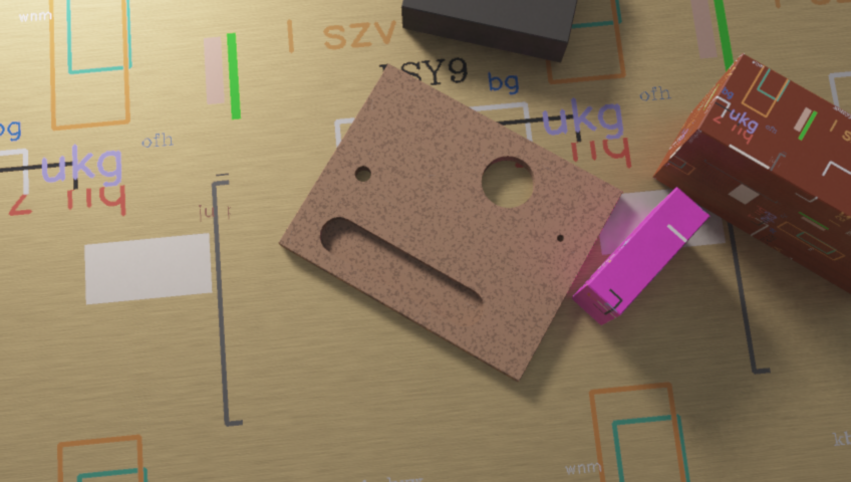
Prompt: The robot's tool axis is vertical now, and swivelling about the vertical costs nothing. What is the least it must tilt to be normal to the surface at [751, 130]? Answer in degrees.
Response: 0

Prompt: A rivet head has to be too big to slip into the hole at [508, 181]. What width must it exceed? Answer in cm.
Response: 3.8

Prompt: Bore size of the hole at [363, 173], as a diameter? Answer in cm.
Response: 1.2

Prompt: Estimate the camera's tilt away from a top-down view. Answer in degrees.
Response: 11

